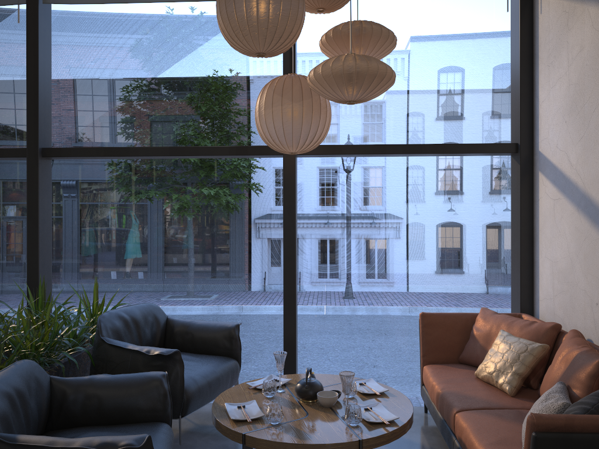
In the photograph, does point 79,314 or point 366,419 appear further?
point 79,314

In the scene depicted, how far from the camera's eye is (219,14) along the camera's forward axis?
103 inches

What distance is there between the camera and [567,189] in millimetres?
3405

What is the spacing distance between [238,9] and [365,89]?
0.74m

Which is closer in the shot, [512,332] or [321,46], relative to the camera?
[321,46]

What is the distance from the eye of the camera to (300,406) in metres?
2.80

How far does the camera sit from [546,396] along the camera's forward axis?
2349mm

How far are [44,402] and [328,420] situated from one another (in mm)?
1430

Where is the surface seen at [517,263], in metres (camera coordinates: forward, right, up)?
(4.01, 1.69, -0.30)

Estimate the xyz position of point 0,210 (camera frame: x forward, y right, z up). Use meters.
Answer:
(4.38, -2.53, 0.12)

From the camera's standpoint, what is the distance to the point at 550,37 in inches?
144

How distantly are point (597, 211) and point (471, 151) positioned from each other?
3.90 ft

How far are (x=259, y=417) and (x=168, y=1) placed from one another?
3255mm

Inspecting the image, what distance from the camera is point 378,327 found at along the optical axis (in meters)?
4.22

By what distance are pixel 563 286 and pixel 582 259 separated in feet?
1.07

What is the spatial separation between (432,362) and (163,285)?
87.6 inches

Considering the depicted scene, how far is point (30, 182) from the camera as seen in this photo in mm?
4166

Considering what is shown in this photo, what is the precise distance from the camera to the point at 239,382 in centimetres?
428

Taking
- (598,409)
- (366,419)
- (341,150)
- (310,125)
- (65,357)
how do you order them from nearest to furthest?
(598,409) < (366,419) < (310,125) < (65,357) < (341,150)

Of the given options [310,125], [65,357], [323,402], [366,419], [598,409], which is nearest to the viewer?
[598,409]

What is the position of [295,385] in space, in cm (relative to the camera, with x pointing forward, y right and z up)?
(316, -3, -98)

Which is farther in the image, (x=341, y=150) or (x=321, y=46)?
(x=341, y=150)

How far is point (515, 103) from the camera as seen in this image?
4.05m
